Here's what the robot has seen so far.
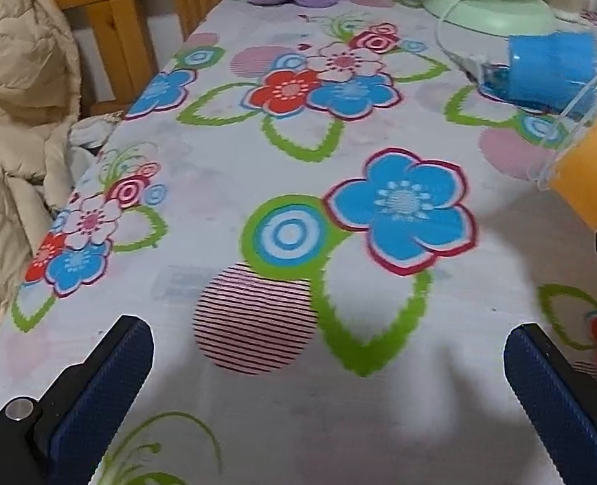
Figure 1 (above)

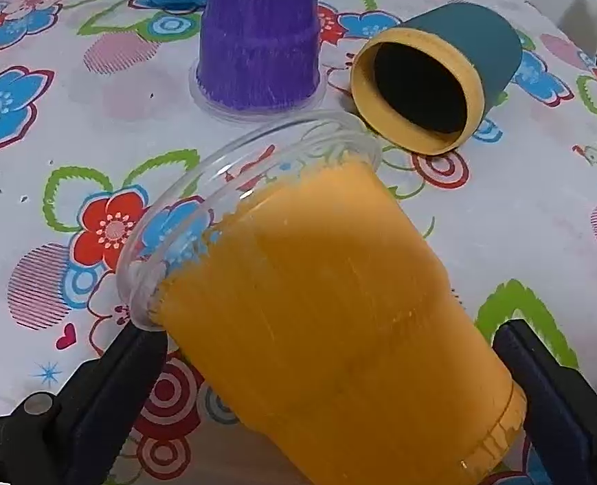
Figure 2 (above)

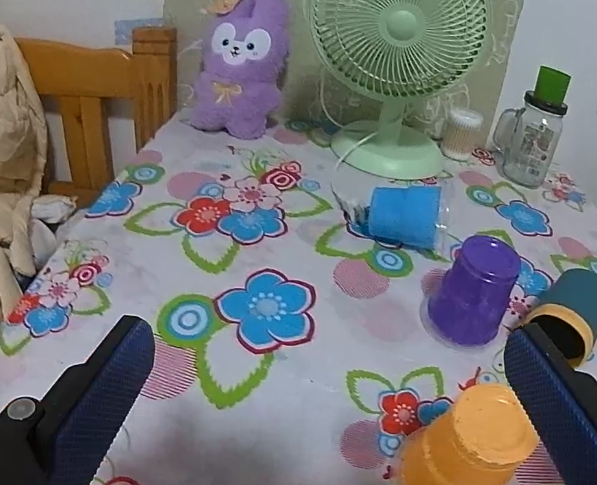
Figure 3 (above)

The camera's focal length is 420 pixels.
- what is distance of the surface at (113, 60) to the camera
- Around 62.1 centimetres.
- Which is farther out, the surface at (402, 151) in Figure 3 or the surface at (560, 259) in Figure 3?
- The surface at (402, 151) in Figure 3.
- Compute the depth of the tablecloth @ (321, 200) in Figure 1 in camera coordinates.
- Around 24.2 centimetres.
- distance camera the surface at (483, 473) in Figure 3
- Around 18.0 centimetres.
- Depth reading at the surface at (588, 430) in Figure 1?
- Around 6.4 centimetres.
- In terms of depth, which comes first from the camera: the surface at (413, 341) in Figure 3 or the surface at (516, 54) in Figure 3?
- The surface at (413, 341) in Figure 3.
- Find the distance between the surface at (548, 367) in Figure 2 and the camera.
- Around 8.4 centimetres.
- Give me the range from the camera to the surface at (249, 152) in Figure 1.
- Around 27.6 centimetres.
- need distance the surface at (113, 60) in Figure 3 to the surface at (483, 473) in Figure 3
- Around 73.7 centimetres.
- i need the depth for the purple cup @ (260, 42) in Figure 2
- Around 17.4 centimetres.
